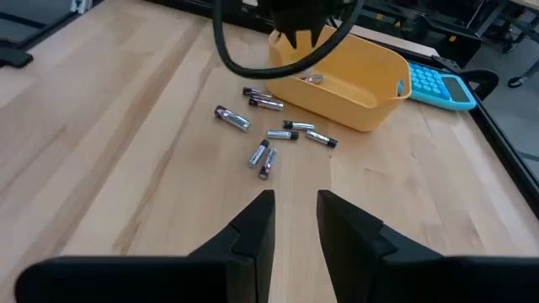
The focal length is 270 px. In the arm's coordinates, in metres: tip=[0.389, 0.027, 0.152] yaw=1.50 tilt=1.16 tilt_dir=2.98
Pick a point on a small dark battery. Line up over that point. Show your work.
Small dark battery: pixel (272, 154)
Spot straight below the gripper: below the image
Error right in the image: about 0.020 m
Error up in the image: about 0.167 m
Image right, in the arm's axes = (cos(yaw), sin(yaw)) = (cos(1.50), sin(1.50)) = (0.071, 0.997)
Image up, in the arm's axes = (-sin(yaw), cos(yaw)) = (-0.997, 0.071)
Move = error right * image right + error up * image up = 0.020 * (0.071, 0.997) + 0.167 * (-0.997, 0.071) = (-0.165, 0.032) m
Goal = tip + move = (0.389, 0.027) + (-0.165, 0.032) = (0.224, 0.059) m
Length of the move = sqrt((-0.165)^2 + 0.032^2) = 0.168 m
Lined up before the move (within 0.02 m)? 0.168 >= 0.02, so no
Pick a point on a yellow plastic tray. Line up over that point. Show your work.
Yellow plastic tray: pixel (364, 68)
Spot straight below the gripper: below the image
Error right in the image: about 0.177 m
Error up in the image: about 0.372 m
Image right, in the arm's axes = (cos(yaw), sin(yaw)) = (cos(1.50), sin(1.50)) = (0.071, 0.997)
Image up, in the arm's axes = (-sin(yaw), cos(yaw)) = (-0.997, 0.071)
Move = error right * image right + error up * image up = 0.177 * (0.071, 0.997) + 0.372 * (-0.997, 0.071) = (-0.358, 0.203) m
Goal = tip + move = (0.389, 0.027) + (-0.358, 0.203) = (0.031, 0.230) m
Length of the move = sqrt((-0.358)^2 + 0.203^2) = 0.412 m
Lined up before the move (within 0.02 m)? 0.412 >= 0.02, so no
